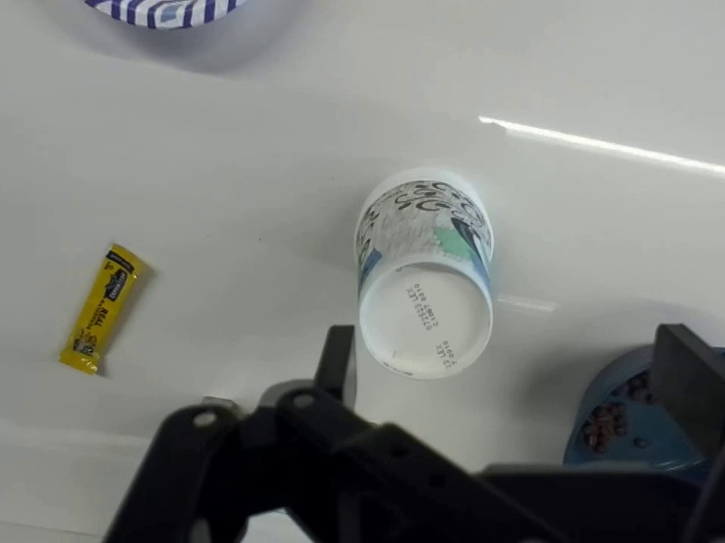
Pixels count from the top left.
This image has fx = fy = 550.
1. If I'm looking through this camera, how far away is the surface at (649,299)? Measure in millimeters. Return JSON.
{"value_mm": 384}
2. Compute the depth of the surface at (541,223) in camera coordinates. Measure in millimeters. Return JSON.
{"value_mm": 372}
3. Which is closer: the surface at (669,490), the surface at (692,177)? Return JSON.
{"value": "surface at (669,490)"}
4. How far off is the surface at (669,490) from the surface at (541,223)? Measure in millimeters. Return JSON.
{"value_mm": 302}
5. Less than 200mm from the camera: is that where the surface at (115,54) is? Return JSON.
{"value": false}
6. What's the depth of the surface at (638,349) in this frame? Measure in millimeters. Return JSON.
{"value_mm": 397}
